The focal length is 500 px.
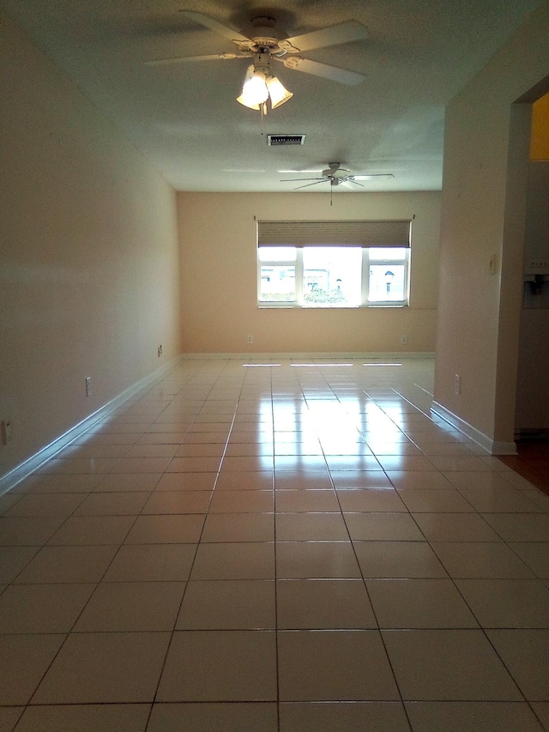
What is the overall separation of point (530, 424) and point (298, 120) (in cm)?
315

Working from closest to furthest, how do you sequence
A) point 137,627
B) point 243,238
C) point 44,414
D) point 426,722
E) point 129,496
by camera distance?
1. point 426,722
2. point 137,627
3. point 129,496
4. point 44,414
5. point 243,238

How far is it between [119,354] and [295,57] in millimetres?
3041

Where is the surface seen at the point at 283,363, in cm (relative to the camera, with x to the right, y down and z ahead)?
(13, -4, 747)

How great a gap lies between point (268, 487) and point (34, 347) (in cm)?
165

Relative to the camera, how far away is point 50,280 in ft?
10.8

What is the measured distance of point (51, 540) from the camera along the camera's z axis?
2193 millimetres

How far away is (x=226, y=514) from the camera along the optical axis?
2.43 m

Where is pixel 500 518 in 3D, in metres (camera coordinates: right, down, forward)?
(1.07, 0.72, 2.38)

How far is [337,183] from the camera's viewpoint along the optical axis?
6391 mm

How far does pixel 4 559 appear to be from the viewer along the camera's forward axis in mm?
2041

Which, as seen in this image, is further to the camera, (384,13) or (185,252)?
(185,252)

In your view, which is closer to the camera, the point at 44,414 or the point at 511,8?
the point at 511,8

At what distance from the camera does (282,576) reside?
1.90 meters

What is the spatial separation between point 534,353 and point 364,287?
4.50 metres

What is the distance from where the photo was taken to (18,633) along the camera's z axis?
1598mm

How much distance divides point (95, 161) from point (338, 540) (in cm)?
362

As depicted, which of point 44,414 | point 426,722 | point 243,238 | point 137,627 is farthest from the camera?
point 243,238

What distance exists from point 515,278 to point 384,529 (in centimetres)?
186

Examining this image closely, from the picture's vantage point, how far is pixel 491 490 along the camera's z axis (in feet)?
8.93

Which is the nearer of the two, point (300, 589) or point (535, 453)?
point (300, 589)

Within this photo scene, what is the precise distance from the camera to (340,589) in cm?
181

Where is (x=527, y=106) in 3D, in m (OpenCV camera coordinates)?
(1.51, -1.55, 3.02)
